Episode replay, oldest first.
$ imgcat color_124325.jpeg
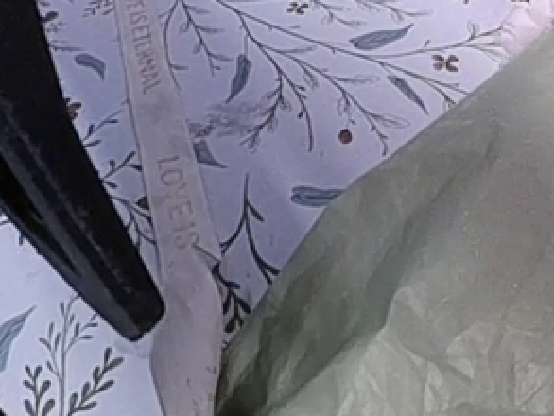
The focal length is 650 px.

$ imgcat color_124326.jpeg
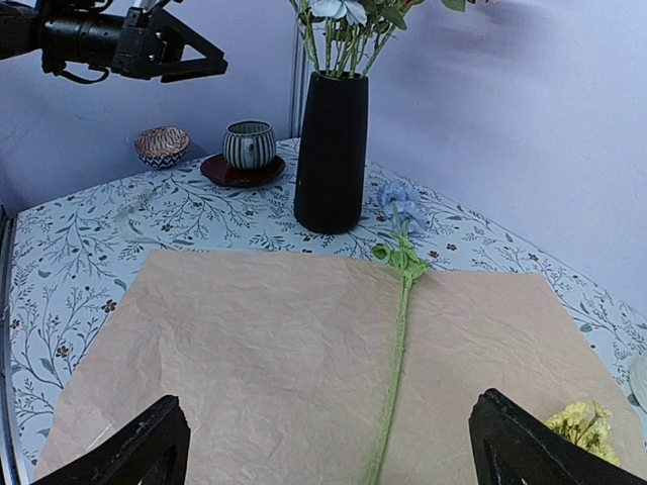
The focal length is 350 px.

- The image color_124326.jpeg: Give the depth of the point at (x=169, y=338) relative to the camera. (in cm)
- approximately 30.0 cm
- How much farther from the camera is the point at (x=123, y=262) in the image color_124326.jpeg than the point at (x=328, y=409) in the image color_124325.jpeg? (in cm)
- 27.1 cm
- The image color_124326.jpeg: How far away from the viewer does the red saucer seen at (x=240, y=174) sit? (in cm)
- approximately 59.6 cm
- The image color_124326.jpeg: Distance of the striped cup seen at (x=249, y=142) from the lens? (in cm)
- approximately 56.6 cm
